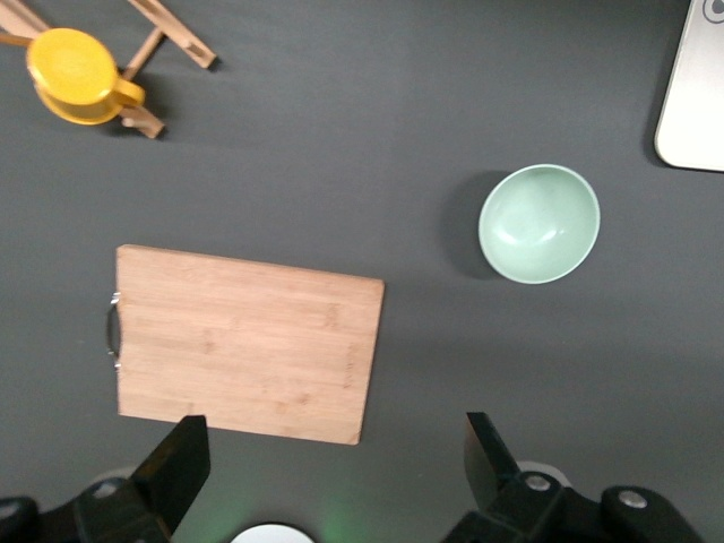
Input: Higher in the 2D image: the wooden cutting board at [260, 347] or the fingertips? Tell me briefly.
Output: The wooden cutting board at [260, 347] is higher in the 2D image.
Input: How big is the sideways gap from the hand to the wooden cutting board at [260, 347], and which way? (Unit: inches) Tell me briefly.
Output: 5.0 inches left or so.
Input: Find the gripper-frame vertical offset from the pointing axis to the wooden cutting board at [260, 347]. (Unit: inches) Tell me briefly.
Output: Go 2.6 inches down.
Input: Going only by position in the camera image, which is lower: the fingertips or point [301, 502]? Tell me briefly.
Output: Point [301, 502] is lower in the camera image.
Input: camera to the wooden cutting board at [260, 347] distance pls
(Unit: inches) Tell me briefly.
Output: It's 22.3 inches away.
